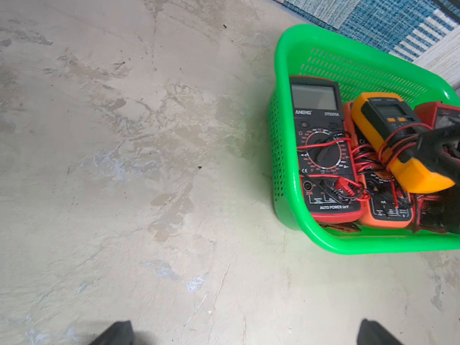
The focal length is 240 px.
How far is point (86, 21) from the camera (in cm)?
28.4
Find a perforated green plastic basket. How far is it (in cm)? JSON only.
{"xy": [313, 51], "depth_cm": 31.3}
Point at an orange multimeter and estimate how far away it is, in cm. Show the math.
Pixel: (384, 116)
Endpoints: (369, 92), (437, 190)
Size in pixels = √((437 - 369)² + (190 - 92)²) = 119 px
Real size ≈ 14.0 cm
Distance = focal length · real size / size in pixels = 240 · 14.0 / 119 = 28.2 cm
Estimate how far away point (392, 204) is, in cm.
30.1
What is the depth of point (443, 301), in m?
0.419
